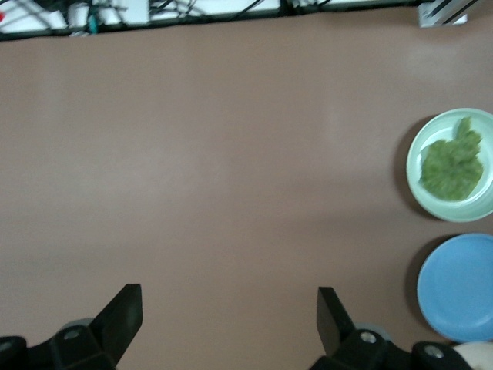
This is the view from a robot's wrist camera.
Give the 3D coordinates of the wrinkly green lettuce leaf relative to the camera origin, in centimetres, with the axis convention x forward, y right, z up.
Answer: (53.4, 36.4, 3.7)
